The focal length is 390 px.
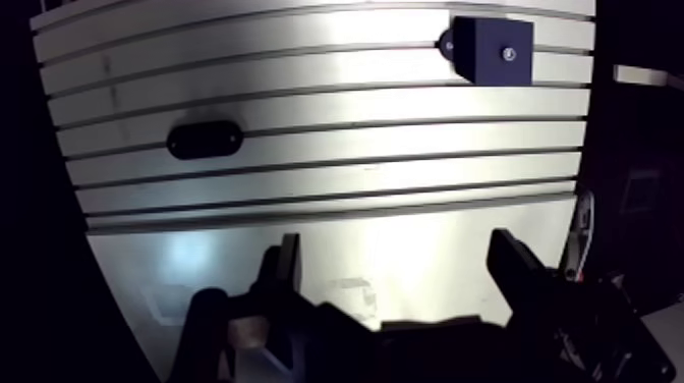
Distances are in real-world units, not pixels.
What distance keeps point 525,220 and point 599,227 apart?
1.68m

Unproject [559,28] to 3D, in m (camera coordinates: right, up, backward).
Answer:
(0.314, 0.226, -0.424)

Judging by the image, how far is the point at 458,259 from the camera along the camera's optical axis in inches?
22.99

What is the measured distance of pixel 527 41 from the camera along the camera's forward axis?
0.37 metres

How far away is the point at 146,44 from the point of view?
1.409ft

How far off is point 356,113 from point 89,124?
37.8cm

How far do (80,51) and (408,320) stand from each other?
666mm

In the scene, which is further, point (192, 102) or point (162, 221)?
point (162, 221)

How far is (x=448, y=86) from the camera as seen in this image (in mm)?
470

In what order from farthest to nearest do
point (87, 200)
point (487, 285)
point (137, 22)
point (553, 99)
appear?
point (487, 285), point (87, 200), point (553, 99), point (137, 22)

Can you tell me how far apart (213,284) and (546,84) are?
0.58 meters

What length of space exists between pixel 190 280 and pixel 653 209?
2.45 m

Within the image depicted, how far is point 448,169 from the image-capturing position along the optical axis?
522 millimetres

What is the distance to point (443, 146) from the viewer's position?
506 mm

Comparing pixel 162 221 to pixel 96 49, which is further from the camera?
pixel 162 221

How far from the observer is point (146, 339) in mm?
659

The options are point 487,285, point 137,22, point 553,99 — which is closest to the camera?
point 137,22

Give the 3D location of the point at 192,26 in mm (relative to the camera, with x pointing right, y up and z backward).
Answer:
(-165, 207, -428)

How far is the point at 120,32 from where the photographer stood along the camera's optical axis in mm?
418

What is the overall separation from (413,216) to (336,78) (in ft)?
0.72

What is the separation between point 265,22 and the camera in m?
0.43

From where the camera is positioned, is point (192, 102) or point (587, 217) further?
point (587, 217)

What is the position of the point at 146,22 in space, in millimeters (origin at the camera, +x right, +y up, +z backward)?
(-226, 216, -416)
